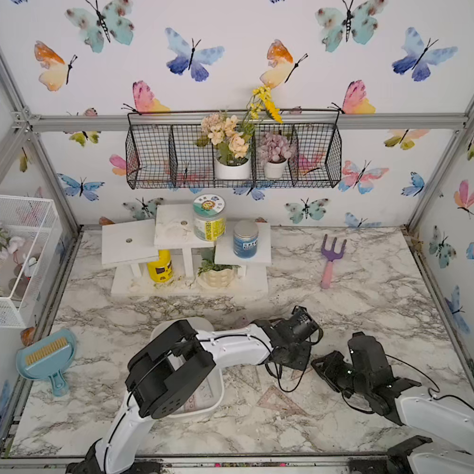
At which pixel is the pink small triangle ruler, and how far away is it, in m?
(293, 407), 0.856 m
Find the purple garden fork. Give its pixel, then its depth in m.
(332, 254), 1.164 m
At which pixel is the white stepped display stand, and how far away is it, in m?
(161, 253), 0.979 m
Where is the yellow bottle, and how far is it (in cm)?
(161, 270), 102.5 cm
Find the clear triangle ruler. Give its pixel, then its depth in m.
(250, 373), 0.908 m
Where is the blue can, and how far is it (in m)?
(245, 232), 0.898 m
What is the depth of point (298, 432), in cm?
82.2
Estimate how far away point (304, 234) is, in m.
1.223
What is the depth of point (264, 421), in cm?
83.6
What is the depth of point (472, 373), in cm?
92.8
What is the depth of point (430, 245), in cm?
117.9
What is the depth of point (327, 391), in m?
0.882
